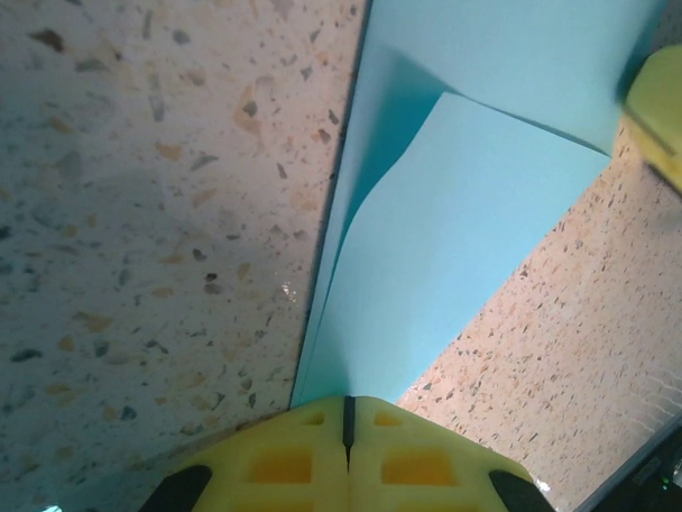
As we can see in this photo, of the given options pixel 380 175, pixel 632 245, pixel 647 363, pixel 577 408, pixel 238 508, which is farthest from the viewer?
pixel 647 363

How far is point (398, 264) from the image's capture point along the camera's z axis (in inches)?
3.50

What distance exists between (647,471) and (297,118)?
1.356 feet

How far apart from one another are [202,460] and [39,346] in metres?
0.028

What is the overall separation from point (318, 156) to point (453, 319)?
0.194 feet

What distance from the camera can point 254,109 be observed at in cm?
6.0

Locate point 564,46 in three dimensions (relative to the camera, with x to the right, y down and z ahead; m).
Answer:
(0.050, -0.047, 0.097)

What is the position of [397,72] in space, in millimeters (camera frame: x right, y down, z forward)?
(9, -30, 72)

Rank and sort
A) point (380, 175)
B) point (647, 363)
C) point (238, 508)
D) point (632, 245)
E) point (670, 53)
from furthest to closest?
point (647, 363) → point (632, 245) → point (670, 53) → point (380, 175) → point (238, 508)

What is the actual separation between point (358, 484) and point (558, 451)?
0.593ft

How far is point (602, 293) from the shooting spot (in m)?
0.164

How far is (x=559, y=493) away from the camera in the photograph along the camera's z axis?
0.225 metres

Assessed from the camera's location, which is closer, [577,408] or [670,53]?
[670,53]

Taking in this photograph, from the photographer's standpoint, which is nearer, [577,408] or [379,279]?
[379,279]

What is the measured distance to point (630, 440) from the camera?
28.7cm

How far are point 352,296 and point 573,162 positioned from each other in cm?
7.6

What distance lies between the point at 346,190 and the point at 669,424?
42.2cm

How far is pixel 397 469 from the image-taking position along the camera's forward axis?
6.8 cm

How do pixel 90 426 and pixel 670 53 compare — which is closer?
pixel 90 426

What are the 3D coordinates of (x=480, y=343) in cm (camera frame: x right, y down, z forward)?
(3.9, 2.4, 12.0)

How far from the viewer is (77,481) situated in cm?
6.3

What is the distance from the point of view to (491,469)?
0.061 metres

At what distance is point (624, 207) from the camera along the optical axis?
0.148 m
